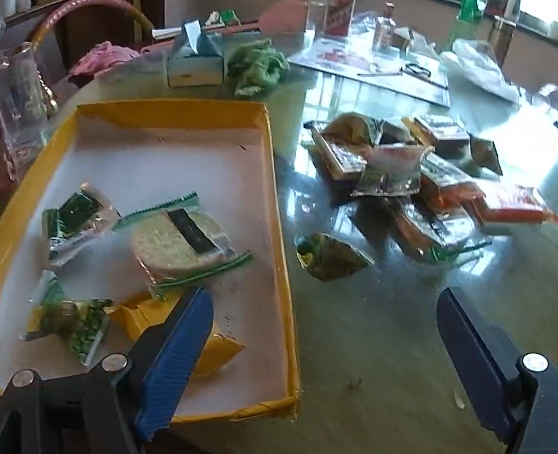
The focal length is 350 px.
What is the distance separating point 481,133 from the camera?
51.4 centimetres

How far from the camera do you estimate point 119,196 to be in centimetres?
31.1

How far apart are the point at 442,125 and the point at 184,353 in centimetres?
47.1

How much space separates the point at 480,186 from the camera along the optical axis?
0.35m

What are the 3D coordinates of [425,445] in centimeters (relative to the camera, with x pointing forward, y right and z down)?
(20.7, 9.9, 16.3)

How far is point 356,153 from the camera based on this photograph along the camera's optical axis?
37.1 cm

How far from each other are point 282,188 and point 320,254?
0.469 ft

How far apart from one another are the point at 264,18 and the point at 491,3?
1.24 meters

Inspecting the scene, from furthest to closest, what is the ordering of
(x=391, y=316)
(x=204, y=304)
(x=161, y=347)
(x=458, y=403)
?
(x=391, y=316), (x=458, y=403), (x=204, y=304), (x=161, y=347)

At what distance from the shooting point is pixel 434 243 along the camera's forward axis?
28.6 centimetres

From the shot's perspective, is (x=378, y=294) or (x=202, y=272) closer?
(x=202, y=272)

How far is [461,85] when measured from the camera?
2.165 ft

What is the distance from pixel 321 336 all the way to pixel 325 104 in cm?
36.2

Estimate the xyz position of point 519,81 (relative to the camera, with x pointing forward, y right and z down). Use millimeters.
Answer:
(1334, 1168, -702)

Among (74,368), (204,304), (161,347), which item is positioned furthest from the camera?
(74,368)

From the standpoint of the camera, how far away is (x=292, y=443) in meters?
0.21

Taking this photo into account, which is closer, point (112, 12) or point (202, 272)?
point (202, 272)

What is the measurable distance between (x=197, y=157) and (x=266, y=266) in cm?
15.5

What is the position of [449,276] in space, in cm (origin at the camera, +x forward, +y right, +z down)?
(31.9, 16.6, 5.2)

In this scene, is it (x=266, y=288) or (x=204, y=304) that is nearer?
(x=204, y=304)

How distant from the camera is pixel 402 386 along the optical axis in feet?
0.80

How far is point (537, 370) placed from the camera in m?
0.06
